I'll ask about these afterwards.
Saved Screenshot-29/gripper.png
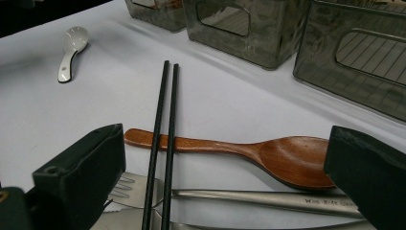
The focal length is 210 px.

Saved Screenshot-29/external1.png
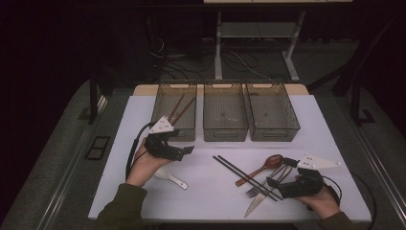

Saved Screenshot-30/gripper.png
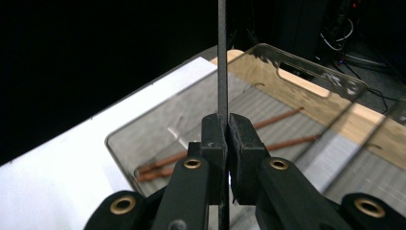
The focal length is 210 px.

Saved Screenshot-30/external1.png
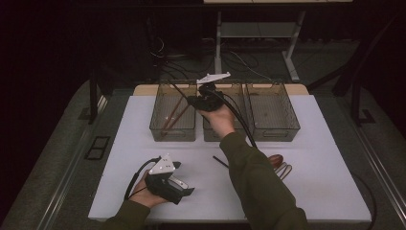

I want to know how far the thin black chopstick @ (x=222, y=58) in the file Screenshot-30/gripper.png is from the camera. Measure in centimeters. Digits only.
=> 10.9
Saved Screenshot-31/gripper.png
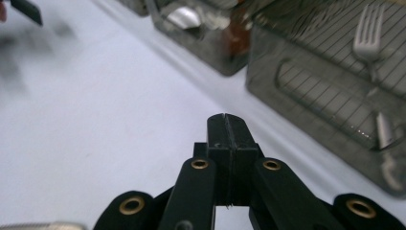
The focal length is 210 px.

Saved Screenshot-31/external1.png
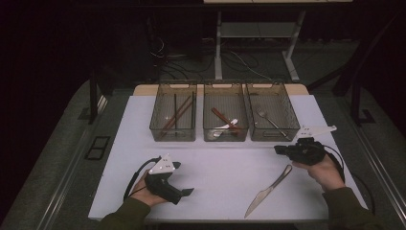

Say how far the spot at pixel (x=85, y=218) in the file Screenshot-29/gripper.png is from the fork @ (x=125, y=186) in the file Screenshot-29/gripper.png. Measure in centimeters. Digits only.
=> 9.7
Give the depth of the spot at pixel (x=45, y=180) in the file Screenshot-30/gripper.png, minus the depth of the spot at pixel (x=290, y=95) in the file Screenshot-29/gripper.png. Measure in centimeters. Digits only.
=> 8.6
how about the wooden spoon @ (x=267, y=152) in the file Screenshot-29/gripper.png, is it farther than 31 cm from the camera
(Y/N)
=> N
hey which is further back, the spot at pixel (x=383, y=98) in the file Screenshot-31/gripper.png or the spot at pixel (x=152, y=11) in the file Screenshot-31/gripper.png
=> spot at pixel (x=152, y=11) in the file Screenshot-31/gripper.png
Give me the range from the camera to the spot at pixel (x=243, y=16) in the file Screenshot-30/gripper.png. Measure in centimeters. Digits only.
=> 127.6
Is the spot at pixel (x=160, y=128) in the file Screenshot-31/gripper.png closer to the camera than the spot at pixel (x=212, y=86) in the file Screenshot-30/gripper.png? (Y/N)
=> Y
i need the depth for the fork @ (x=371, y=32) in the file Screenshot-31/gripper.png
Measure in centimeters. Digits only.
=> 23.9
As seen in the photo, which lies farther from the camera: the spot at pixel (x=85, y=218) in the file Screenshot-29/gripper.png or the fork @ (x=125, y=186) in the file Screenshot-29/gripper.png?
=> fork @ (x=125, y=186) in the file Screenshot-29/gripper.png
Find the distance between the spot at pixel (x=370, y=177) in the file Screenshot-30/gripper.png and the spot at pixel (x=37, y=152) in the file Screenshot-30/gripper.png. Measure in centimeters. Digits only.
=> 45.9
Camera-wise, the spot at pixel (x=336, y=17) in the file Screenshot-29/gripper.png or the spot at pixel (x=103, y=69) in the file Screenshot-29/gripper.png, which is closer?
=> spot at pixel (x=336, y=17) in the file Screenshot-29/gripper.png
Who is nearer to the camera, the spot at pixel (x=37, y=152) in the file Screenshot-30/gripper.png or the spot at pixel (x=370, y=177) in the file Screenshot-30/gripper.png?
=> spot at pixel (x=370, y=177) in the file Screenshot-30/gripper.png
